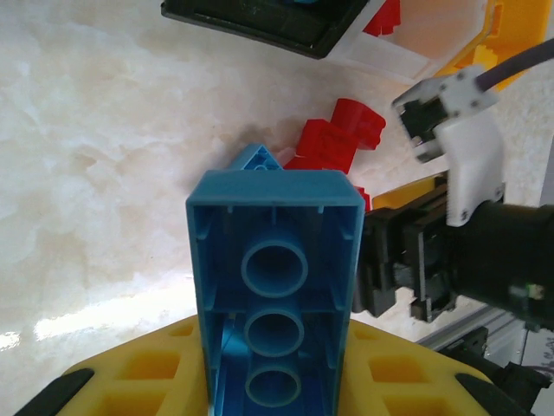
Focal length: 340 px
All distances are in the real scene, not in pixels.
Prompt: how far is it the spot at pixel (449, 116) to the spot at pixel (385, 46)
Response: 12.7 centimeters

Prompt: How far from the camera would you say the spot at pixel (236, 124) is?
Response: 25.8 centimeters

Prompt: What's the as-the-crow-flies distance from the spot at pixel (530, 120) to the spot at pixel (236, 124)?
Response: 52.2 centimeters

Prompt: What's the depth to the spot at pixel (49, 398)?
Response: 5.5 centimeters

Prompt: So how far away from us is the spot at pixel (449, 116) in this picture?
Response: 16.9 centimeters

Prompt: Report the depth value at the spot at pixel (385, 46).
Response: 26.6 centimeters

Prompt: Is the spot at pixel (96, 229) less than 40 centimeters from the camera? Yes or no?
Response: Yes

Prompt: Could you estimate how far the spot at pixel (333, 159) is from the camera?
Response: 28.9 centimeters

